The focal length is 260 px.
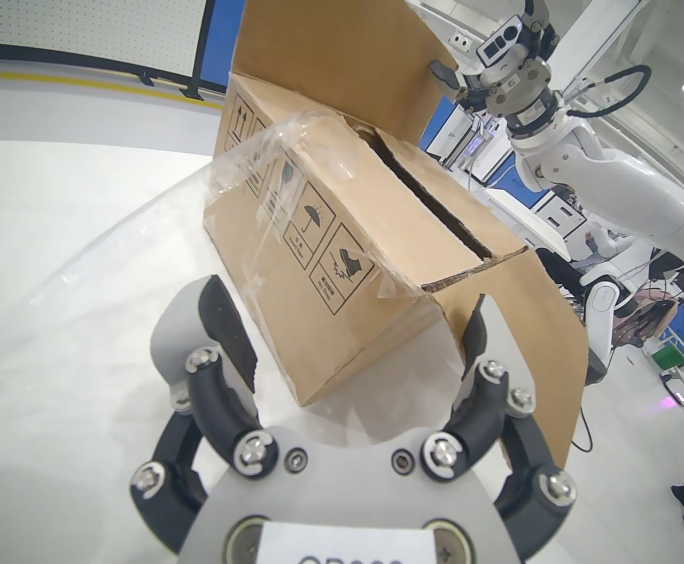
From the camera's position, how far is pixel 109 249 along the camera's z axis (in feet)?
0.73

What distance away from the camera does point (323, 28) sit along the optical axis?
215mm

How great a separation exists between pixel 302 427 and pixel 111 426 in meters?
0.13

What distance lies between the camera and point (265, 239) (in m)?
0.21

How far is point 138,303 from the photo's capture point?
20.9 cm

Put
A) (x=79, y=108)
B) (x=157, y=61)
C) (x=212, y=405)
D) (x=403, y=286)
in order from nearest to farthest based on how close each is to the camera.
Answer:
1. (x=212, y=405)
2. (x=403, y=286)
3. (x=79, y=108)
4. (x=157, y=61)

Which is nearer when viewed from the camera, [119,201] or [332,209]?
[332,209]

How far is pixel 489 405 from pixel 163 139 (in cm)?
191.7

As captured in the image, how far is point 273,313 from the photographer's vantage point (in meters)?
0.22

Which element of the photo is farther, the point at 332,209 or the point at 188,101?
the point at 188,101

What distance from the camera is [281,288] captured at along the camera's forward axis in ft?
0.68

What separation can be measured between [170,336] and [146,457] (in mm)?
140

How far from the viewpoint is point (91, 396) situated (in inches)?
6.21

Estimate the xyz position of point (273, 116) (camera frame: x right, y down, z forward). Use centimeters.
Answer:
(-5.5, -12.2, 18.3)

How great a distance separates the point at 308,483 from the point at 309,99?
304 millimetres

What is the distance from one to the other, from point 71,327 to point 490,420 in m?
0.27

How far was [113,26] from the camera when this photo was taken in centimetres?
130.5

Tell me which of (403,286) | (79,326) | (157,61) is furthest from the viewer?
(157,61)

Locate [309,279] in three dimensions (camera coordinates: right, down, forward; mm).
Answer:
(-28, -2, 183)

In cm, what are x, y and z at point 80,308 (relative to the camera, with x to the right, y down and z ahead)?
(-20.6, 2.0, 18.4)

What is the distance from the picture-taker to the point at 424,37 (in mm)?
273

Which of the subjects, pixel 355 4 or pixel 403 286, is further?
pixel 355 4
